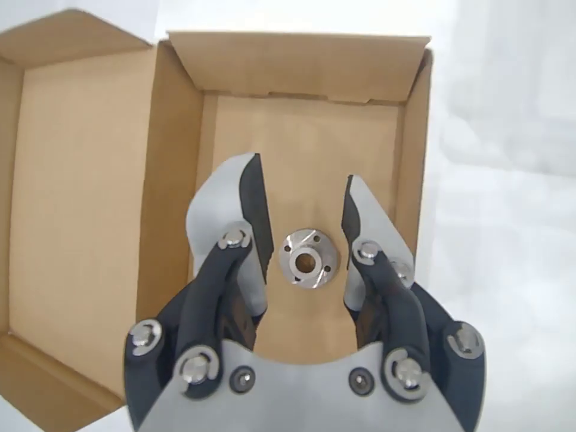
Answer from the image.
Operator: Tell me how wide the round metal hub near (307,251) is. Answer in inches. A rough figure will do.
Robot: approximately 2 inches
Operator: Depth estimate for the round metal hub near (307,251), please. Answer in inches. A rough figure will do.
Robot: approximately 10 inches
